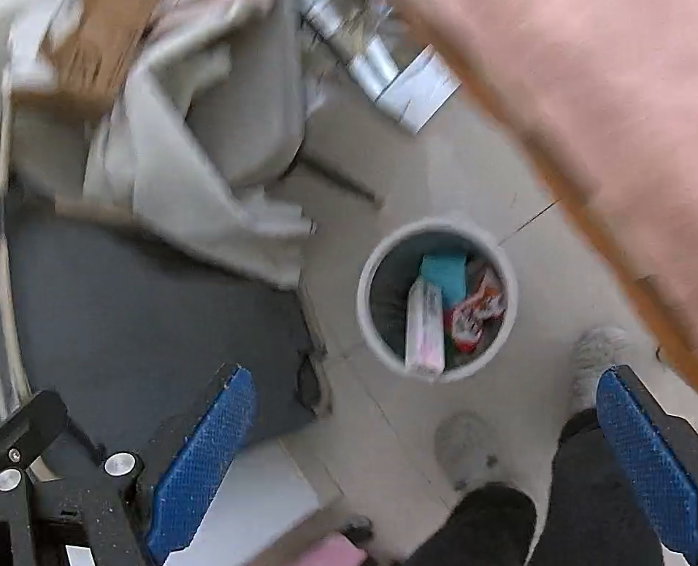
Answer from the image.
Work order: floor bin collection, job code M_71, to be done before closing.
Question: What distance is the white round trash bin at (371, 326) from the camera at?
Answer: Estimated at 71.3 centimetres.

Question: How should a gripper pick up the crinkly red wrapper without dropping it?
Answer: Pinch a fold gently

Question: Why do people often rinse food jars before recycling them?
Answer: To remove food residue

Question: The spot at (387, 394) vs the red-and-white snack bag at (477, 308): how much deeper into the scene is the first?
Answer: My estimate is 22.5 centimetres.

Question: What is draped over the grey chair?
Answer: A pale cloth

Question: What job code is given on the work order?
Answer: M_71

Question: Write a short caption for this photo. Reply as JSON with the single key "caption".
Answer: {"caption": "Looking down at a round bin on a tiled floor, with a gripper's blue pads in view"}

Question: What's the distance from my viewpoint to the long white-and-pink box at (425, 331)?
Answer: Looks like 68.9 centimetres.

Question: The spot at (72, 237) — depth?
Answer: The depth is 55.2 centimetres.

